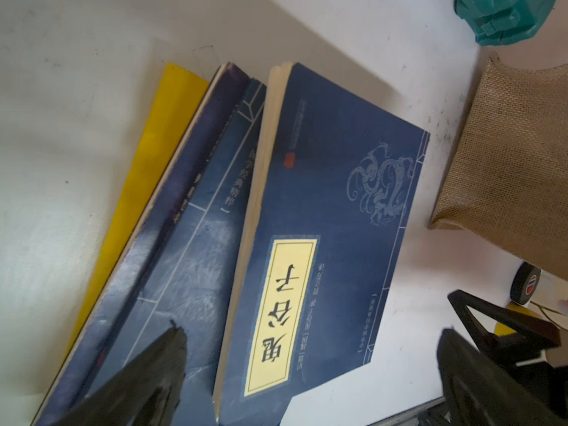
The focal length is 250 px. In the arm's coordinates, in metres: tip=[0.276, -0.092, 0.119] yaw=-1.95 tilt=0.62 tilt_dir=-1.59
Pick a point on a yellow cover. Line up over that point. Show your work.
Yellow cover: at (182, 88)
Where the gripper would land: (259, 278)
Offset right in the image ≈ -0.020 m
Offset up in the image ≈ 0.092 m
Image right, in the arm's axes = (cos(yaw), sin(yaw)) = (cos(-1.95), sin(-1.95)) = (-0.370, -0.929)
Image up, in the arm's axes = (-sin(yaw), cos(yaw)) = (0.929, -0.370)
Move = offset right × image right + offset up × image up = -0.020 × (-0.370, -0.929) + 0.092 × (0.929, -0.370) = (0.093, -0.015) m
Target = tip + move = (0.276, -0.092) + (0.093, -0.015) = (0.369, -0.107) m
Length of the move = √(0.093² + (-0.015)²) = 0.094 m
Lined up to begin with (within 0.02 m)? 0.094 ≥ 0.02, so no
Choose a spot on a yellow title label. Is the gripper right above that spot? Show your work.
Yellow title label: at (291, 253)
Where the gripper would land: (259, 278)
Offset right in the image ≈ 0.020 m
Offset up in the image ≈ 0.008 m
Image right, in the arm's axes = (cos(yaw), sin(yaw)) = (cos(-1.95), sin(-1.95)) = (-0.370, -0.929)
Image up, in the arm's axes = (-sin(yaw), cos(yaw)) = (0.929, -0.370)
Move = offset right × image right + offset up × image up = 0.020 × (-0.370, -0.929) + 0.008 × (0.929, -0.370) = (0.000, -0.022) m
Target = tip + move = (0.276, -0.092) + (0.000, -0.022) = (0.276, -0.114) m
Length of the move = √(0.000² + (-0.022)²) = 0.022 m
Lined up (within 0.02 m)? 0.022 ≥ 0.02, so no
